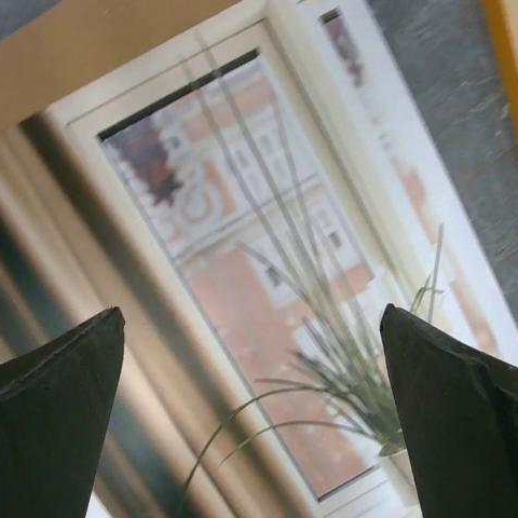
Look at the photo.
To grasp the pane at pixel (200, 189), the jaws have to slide left.
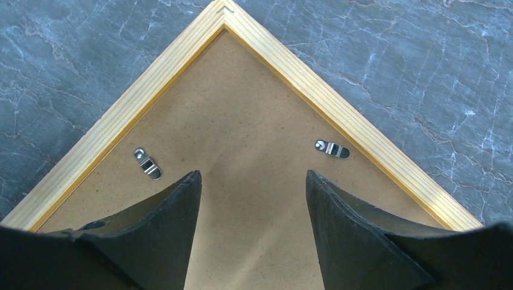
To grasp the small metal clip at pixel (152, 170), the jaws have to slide left.
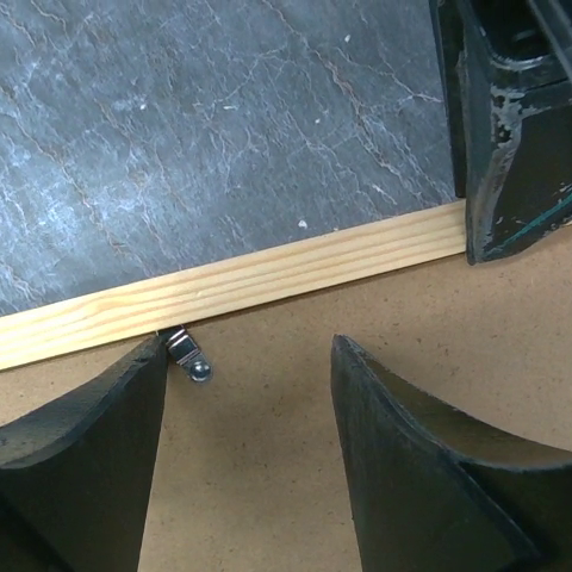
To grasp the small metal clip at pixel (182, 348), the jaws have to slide left.
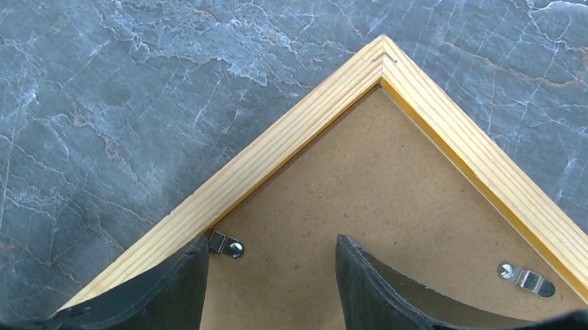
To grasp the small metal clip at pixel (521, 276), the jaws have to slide right.
